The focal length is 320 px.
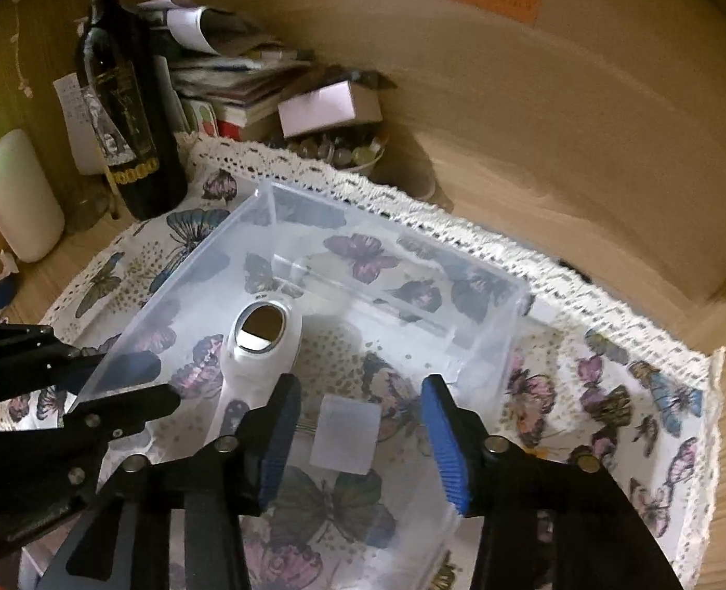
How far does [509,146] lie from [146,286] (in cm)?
33.7

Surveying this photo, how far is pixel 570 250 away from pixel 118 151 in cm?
45.3

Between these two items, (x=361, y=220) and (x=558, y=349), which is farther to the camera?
(x=558, y=349)

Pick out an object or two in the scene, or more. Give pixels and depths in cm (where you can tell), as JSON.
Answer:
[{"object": "butterfly-print cloth", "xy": [643, 393]}, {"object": "white candle", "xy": [20, 195]}, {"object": "dark wine bottle", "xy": [129, 117], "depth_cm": 18.4}, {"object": "clear plastic bin", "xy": [492, 377]}, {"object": "white plug adapter", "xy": [347, 440]}]

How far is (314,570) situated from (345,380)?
11.6 centimetres

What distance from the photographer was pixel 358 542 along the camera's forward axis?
134 millimetres

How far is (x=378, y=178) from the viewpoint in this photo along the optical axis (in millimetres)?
295

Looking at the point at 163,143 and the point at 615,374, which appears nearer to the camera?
the point at 615,374

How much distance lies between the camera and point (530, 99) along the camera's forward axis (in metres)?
0.211

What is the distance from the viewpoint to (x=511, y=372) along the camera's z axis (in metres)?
0.203

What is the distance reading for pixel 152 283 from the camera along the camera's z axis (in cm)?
21.7

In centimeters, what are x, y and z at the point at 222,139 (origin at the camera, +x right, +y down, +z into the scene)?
(-12.7, -14.3, 24.7)

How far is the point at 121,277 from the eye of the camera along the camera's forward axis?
21.4cm

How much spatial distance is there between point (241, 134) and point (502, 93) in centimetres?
23.3

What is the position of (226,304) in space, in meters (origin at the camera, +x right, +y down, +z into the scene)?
(-0.096, 0.006, 0.211)

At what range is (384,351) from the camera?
0.204 meters

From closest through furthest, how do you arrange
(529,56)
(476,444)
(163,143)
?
(476,444) < (529,56) < (163,143)

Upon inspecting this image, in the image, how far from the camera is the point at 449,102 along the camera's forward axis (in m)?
0.250
